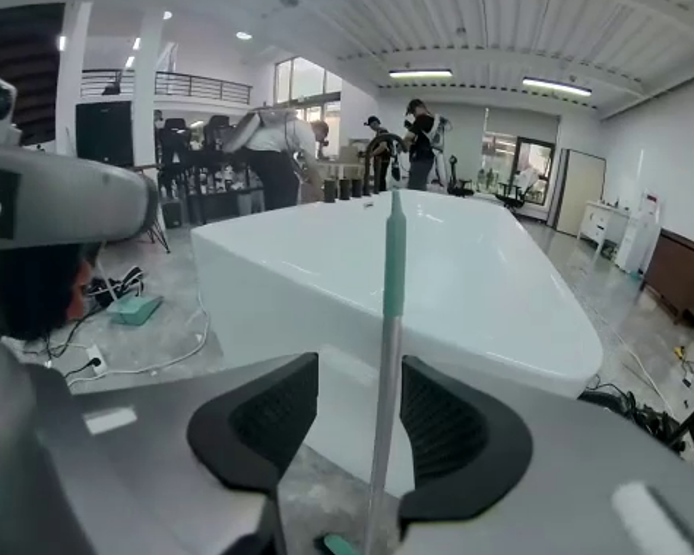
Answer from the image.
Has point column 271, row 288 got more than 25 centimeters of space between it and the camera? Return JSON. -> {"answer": true}
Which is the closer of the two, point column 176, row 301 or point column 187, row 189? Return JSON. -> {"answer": "point column 176, row 301"}
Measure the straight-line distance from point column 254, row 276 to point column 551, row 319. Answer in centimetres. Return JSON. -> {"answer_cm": 42}
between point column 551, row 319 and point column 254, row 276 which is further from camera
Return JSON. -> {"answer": "point column 254, row 276"}
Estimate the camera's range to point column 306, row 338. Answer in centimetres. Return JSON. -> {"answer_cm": 31}
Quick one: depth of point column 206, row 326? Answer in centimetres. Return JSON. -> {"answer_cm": 94}
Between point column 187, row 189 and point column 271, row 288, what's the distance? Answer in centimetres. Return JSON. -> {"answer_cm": 298}
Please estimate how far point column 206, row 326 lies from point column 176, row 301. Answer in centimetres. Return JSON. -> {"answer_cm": 34}
